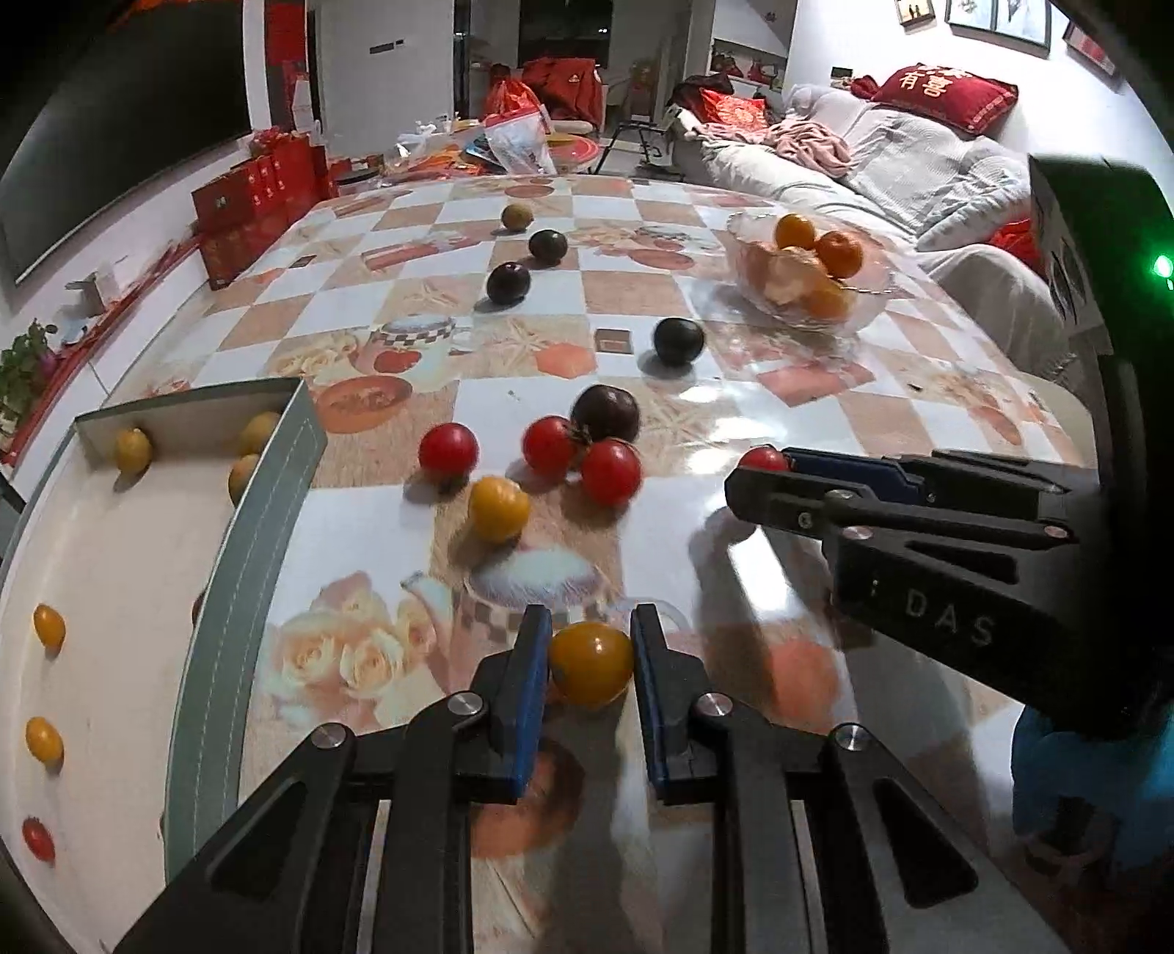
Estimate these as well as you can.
Width of the yellow tomato near (499,505) please.
The width of the yellow tomato near (499,505) is 0.020 m.
What's the camera's distance to the yellow tomato near (499,505)?
From the lens, the yellow tomato near (499,505) is about 0.140 m away.
